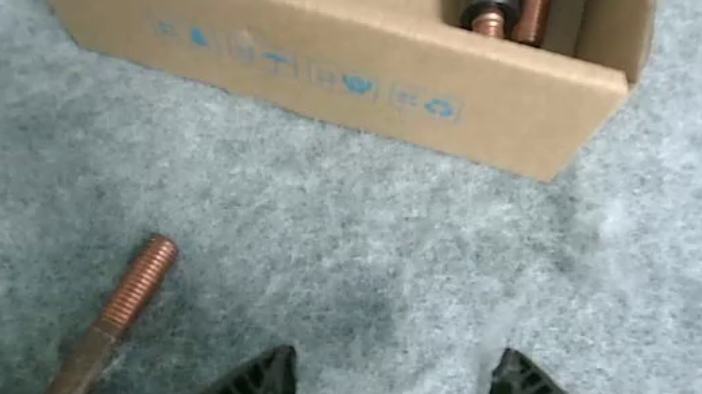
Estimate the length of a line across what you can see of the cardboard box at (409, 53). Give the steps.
True span ≈ 14.9 cm
Edges: (107, 53), (645, 53)
Span in the image = 645 - 107 = 538 px
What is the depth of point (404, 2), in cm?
19.6
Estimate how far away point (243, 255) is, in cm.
17.1
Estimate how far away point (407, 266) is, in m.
0.171
